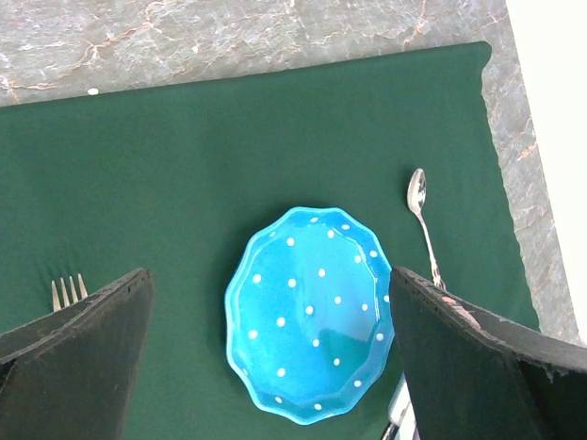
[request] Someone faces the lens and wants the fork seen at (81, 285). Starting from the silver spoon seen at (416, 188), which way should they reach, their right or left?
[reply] right
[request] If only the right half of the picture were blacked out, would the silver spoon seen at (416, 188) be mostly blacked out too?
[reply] yes
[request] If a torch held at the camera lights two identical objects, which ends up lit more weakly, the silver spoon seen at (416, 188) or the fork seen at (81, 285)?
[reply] the silver spoon
